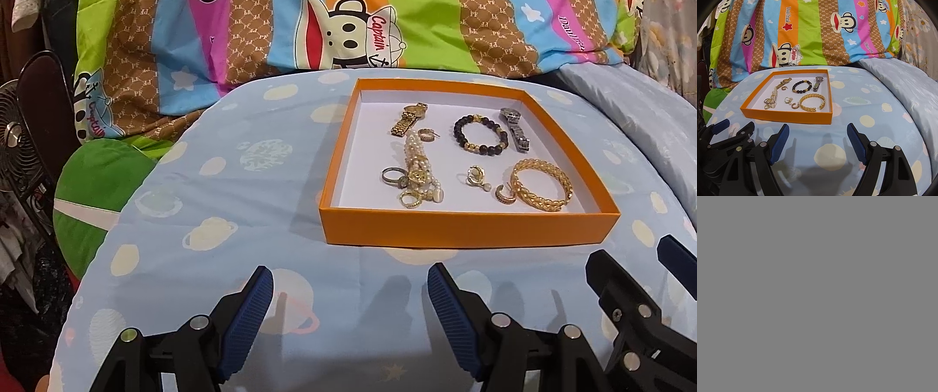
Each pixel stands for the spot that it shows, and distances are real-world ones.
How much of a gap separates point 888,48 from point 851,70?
626 millimetres

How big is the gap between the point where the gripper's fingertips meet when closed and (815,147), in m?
0.037

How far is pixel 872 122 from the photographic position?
0.556 feet

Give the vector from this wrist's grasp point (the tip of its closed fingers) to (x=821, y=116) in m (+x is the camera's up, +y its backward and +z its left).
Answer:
(0.012, -0.027, -0.005)

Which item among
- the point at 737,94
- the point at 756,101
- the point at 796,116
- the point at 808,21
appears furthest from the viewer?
the point at 808,21

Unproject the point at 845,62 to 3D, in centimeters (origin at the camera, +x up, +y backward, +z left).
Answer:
(21.6, -47.1, -15.3)

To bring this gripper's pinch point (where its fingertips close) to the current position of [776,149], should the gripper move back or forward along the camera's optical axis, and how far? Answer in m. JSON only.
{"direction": "back", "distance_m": 0.058}

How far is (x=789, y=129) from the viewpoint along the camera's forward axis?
0.162 m

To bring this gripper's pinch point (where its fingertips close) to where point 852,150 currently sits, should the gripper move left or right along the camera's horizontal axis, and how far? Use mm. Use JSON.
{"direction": "right", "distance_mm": 53}

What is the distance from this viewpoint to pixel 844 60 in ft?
1.536

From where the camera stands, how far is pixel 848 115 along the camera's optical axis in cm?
18.7

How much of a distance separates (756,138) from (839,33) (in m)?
0.680

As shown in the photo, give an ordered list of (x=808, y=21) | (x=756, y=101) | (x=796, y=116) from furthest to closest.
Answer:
1. (x=808, y=21)
2. (x=756, y=101)
3. (x=796, y=116)

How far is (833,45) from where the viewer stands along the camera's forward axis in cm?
48.7

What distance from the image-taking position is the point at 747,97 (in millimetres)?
245

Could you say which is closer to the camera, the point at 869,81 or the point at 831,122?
the point at 831,122

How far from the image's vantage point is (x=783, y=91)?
26.4 centimetres

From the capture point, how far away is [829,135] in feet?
0.504

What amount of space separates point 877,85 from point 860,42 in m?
0.414

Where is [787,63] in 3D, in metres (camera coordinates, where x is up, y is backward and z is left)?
(0.213, -0.481, 0.172)

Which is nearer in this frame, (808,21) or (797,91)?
(797,91)

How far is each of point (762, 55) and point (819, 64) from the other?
0.387m

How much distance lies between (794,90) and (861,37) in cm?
61.9

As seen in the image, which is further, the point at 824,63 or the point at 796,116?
the point at 824,63

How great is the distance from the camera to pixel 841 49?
19.47 inches

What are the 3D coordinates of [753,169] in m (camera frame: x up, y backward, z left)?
(-0.110, -0.093, 0.106)

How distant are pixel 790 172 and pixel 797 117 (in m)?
0.096
